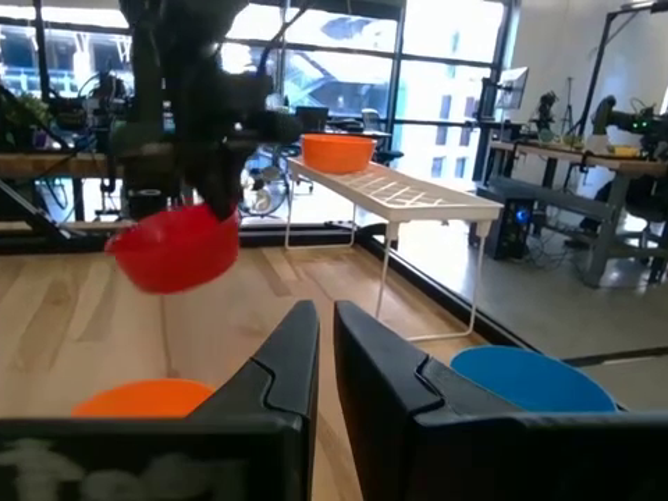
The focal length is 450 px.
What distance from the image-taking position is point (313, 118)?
3843mm

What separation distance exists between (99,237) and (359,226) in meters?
0.45

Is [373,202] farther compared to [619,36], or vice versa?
[619,36]

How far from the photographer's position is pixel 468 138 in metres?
4.56

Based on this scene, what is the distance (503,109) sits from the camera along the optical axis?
14.576 feet

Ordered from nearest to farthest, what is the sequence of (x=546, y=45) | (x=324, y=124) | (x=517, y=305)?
(x=517, y=305), (x=324, y=124), (x=546, y=45)

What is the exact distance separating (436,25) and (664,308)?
115.95 inches

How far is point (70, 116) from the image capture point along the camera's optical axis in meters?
1.65

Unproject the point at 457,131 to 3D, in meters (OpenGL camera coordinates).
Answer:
(1.184, 1.157, -4.519)

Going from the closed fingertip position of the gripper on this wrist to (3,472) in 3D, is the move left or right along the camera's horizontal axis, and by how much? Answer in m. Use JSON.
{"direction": "left", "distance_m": 0.027}

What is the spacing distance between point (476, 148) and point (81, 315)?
4.57m

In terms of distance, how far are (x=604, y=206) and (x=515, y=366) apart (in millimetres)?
3400

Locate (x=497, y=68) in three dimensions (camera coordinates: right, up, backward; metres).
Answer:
(1.552, 1.738, -4.465)

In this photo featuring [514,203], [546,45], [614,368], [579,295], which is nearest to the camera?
[614,368]

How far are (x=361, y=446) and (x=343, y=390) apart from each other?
0.01 metres

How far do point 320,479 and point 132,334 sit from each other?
263 millimetres

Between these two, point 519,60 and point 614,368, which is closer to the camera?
point 614,368

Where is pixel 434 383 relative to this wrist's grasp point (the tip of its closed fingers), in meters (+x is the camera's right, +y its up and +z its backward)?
(0.014, -0.002, 0.042)

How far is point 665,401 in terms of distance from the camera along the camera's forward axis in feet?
6.66

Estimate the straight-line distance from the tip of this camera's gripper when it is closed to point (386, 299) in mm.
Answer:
512

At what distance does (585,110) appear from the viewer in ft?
13.76

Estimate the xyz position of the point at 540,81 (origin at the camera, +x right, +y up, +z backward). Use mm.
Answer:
(1896, 1562, -4341)

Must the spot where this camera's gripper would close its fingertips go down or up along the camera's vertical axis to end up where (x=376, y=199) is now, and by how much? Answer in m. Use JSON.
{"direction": "up", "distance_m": 0.070}

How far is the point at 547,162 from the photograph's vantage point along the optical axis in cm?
379.3

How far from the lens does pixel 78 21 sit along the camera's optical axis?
9.577 feet

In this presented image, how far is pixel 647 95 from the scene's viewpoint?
4.08m

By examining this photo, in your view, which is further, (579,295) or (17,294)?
(579,295)
